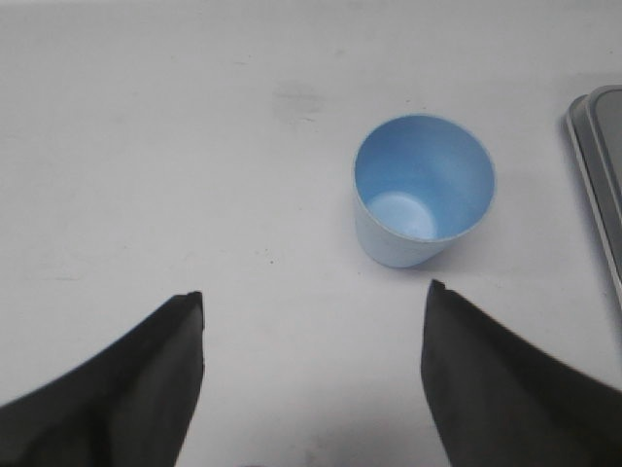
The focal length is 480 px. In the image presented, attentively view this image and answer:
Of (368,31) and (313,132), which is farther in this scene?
(368,31)

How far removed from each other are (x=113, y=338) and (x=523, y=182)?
0.970ft

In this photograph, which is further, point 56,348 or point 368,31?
point 368,31

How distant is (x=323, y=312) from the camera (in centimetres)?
30.6

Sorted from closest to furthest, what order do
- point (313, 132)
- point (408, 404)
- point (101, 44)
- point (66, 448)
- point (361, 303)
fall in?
1. point (66, 448)
2. point (408, 404)
3. point (361, 303)
4. point (313, 132)
5. point (101, 44)

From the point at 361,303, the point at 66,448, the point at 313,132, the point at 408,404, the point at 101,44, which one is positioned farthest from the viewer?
the point at 101,44

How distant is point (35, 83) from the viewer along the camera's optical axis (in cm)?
37.1

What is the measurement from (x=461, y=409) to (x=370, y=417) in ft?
0.667

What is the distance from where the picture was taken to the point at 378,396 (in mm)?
286

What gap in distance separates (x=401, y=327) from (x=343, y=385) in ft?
0.169

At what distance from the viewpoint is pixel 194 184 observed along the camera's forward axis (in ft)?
1.113

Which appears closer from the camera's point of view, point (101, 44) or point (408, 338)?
point (408, 338)

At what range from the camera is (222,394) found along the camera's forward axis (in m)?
0.286

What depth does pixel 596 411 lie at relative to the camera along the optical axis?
0.220ft

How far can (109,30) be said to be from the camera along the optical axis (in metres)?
0.392

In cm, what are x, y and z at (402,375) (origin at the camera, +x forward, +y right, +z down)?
(29.1, 5.5, 9.9)

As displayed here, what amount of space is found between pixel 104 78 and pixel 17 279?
16.3 centimetres

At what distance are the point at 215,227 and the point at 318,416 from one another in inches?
5.43

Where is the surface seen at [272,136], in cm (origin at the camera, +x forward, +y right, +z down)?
(35.6, -2.9, -5.6)

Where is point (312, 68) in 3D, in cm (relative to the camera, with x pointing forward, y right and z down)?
(38.0, 0.0, -11.4)

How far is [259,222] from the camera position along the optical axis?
329mm

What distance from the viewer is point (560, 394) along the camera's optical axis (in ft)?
0.236

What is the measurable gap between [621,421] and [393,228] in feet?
0.879
